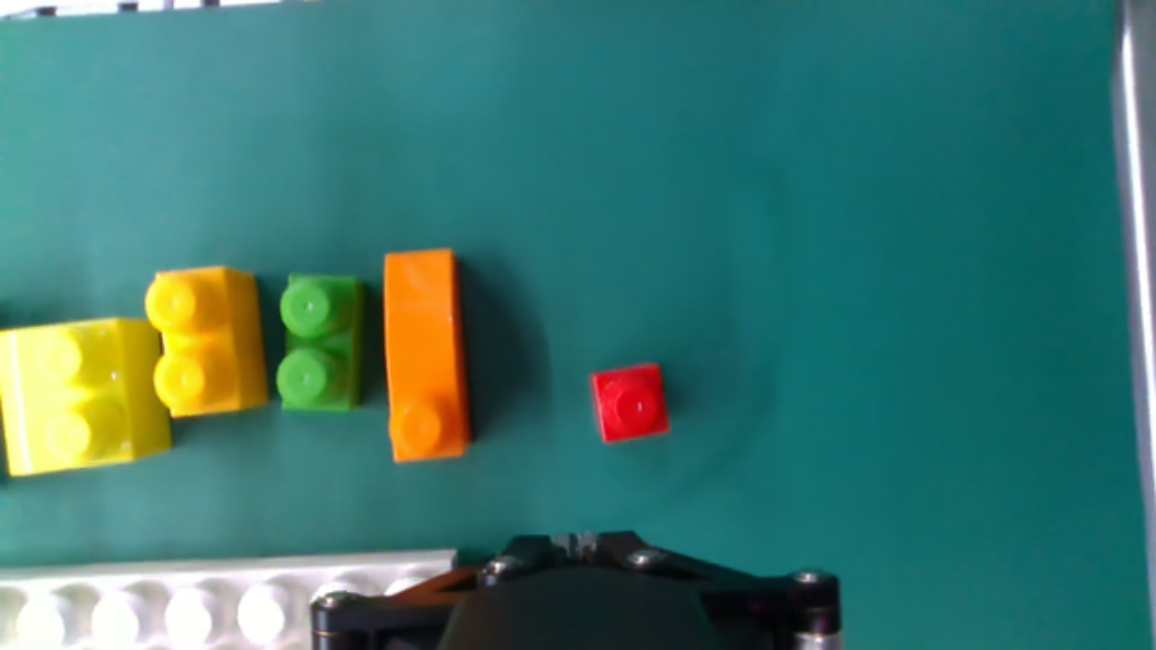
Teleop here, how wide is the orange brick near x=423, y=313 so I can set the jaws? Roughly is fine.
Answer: Roughly 34 mm.
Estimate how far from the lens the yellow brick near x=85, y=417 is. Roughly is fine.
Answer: Roughly 342 mm.
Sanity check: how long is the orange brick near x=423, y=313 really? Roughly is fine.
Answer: Roughly 98 mm.
